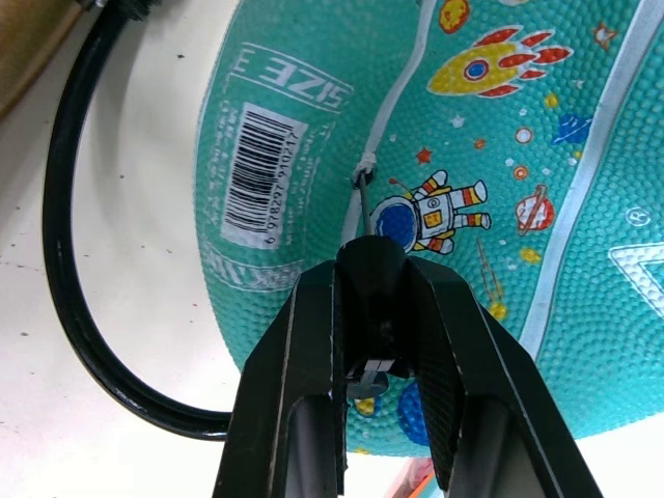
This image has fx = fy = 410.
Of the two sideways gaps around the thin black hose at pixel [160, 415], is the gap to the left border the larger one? no
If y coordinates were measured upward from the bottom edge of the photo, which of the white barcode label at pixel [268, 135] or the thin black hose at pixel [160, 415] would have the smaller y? the thin black hose
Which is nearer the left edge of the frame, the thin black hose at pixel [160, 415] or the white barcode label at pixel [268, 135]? the thin black hose
